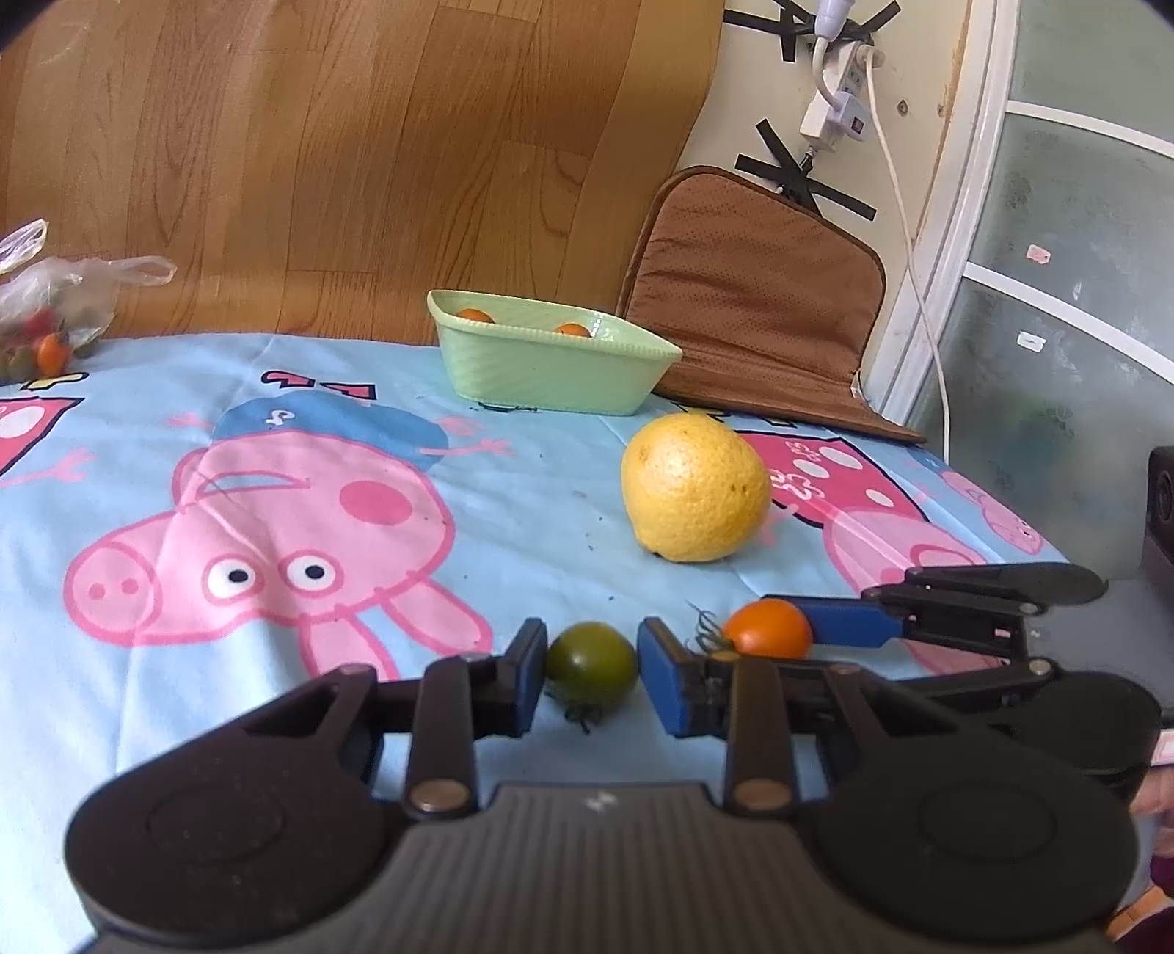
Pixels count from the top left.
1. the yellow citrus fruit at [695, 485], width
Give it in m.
0.059 meters
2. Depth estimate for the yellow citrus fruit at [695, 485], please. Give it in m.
0.207 meters
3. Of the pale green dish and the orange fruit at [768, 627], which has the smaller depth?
The orange fruit
